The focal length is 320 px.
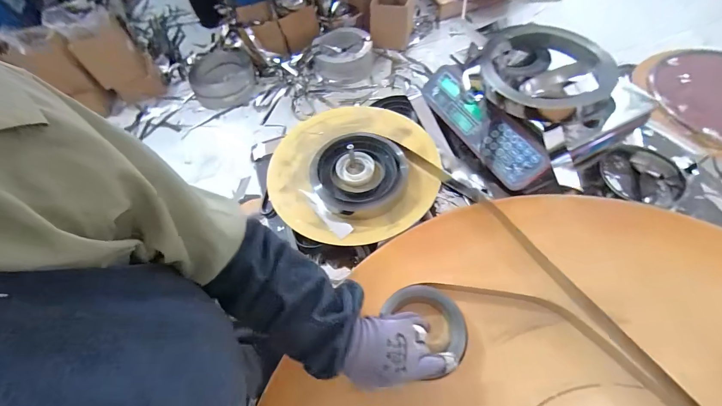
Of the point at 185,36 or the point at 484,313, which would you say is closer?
the point at 484,313

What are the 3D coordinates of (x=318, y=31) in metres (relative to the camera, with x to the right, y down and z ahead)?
(-0.259, -1.044, 1.921)

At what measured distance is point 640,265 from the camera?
0.488 meters

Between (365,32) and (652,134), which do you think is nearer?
(652,134)

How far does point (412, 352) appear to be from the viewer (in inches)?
14.40

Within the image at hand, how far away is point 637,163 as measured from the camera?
0.618m

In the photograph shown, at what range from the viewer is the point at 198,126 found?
1.829 m

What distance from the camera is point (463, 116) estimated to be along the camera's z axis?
2.213 feet

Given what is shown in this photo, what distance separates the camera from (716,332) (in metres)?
0.436

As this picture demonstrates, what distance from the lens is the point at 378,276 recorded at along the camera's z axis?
1.660ft

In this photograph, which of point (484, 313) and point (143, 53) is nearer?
point (484, 313)

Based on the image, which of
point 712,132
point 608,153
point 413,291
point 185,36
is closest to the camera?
point 413,291

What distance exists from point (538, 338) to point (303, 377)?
0.322m

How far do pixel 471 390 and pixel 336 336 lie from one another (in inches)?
8.18

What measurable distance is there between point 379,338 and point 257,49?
6.115 ft

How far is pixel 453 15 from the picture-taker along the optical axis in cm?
216.2

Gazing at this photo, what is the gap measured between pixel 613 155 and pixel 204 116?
6.188 feet

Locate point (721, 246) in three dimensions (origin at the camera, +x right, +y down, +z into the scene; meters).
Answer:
(0.549, 0.066, 0.482)

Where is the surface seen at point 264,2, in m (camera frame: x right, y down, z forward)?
(-0.543, -1.130, 1.782)

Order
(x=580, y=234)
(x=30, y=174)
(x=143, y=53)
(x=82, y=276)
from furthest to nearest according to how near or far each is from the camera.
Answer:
(x=143, y=53)
(x=580, y=234)
(x=82, y=276)
(x=30, y=174)

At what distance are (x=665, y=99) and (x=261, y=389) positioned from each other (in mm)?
1570

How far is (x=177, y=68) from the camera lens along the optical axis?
6.334 ft

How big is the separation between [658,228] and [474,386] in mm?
390
